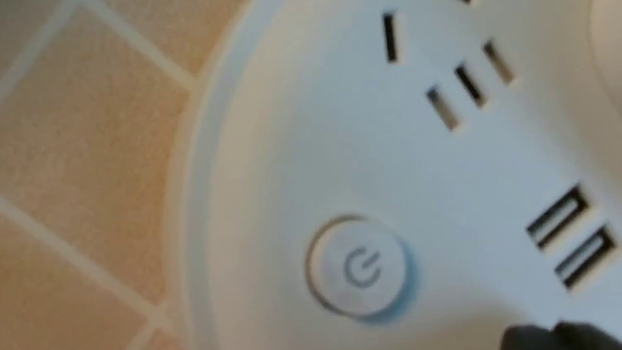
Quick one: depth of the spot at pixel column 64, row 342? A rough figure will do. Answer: 13 centimeters.
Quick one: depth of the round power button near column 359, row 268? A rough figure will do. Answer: 12 centimeters.
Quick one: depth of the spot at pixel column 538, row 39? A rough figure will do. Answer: 13 centimeters.
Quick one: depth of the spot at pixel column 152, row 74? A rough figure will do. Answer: 14 centimeters.
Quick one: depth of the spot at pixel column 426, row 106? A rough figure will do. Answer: 12 centimeters.
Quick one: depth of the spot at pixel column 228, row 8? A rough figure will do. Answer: 14 centimeters.
